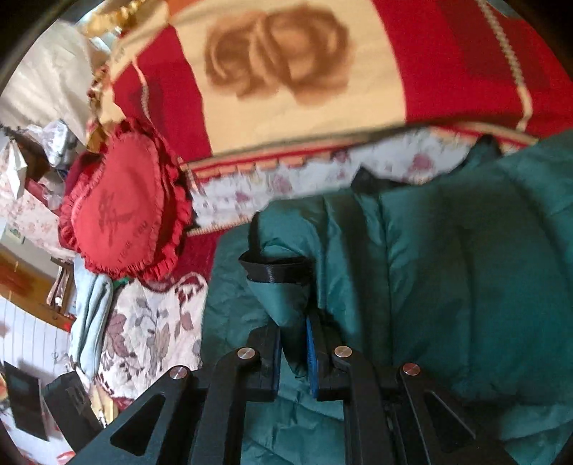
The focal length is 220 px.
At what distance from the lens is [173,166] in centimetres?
34.8

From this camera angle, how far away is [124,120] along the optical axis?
0.319 metres

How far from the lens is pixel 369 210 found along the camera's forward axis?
0.455 ft

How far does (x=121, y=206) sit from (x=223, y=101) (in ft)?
0.976

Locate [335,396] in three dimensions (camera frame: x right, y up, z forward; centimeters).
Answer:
(1.6, -4.9, 6.4)

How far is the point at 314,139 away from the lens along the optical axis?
21.7 cm

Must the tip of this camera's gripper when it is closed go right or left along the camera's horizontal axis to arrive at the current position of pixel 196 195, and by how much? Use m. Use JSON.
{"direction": "left", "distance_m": 0.167}

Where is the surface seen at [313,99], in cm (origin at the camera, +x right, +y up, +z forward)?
(2.4, 15.3, 18.4)

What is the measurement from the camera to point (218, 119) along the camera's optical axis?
0.826 feet

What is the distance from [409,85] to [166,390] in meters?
0.252

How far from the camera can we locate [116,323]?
366 millimetres

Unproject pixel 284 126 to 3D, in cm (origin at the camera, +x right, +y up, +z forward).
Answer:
(-0.6, 13.9, 21.9)

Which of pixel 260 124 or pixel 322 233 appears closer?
pixel 322 233

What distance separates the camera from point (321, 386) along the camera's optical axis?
0.211 feet

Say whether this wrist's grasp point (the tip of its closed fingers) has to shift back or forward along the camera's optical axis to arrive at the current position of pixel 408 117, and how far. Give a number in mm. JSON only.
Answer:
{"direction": "forward", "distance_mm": 30}

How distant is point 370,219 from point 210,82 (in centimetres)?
27.8

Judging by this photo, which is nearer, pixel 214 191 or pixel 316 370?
pixel 316 370

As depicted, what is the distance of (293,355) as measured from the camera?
0.321ft

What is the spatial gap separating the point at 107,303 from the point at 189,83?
0.485 metres

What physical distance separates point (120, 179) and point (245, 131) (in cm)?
29.8

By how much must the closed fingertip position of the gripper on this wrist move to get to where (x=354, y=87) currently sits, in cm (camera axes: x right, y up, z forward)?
(5.8, 18.9, 2.9)

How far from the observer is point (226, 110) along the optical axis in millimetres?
239

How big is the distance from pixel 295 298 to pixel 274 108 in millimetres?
212

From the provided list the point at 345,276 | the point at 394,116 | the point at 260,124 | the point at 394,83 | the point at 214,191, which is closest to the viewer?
the point at 345,276

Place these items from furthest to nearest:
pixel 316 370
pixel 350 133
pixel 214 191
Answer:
pixel 214 191, pixel 350 133, pixel 316 370

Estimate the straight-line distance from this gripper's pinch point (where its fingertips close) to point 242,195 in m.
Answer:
0.235
